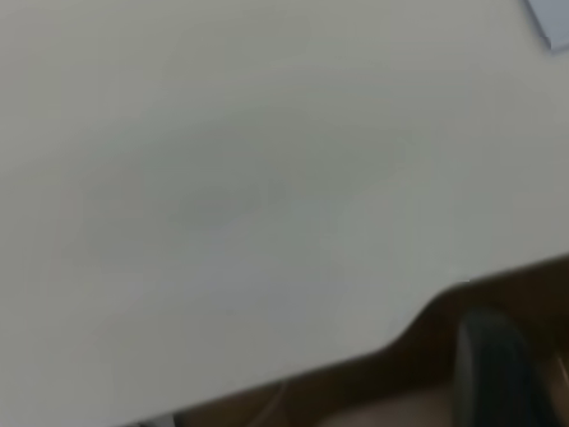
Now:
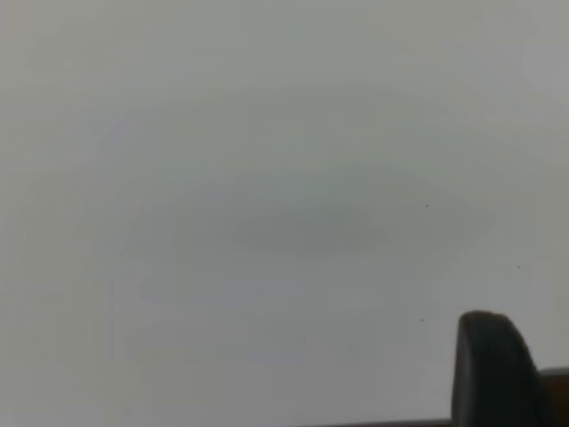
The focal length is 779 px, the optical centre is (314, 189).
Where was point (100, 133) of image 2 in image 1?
out of view
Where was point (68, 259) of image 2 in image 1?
out of view
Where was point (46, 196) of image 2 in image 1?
out of view
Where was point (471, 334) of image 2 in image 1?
on the gripper
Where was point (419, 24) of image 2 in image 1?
out of view
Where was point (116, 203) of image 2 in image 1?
out of view
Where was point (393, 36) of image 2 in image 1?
out of view
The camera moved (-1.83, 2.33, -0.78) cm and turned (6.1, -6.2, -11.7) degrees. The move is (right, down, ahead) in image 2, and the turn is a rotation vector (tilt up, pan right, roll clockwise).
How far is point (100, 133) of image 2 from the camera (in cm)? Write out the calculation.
Match in image 1: out of view, so can't triangulate
Depth by eye ≈ 53.6 cm
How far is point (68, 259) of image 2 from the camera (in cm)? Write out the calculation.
Match in image 1: out of view, so can't triangulate
Depth by eye ≈ 49.9 cm
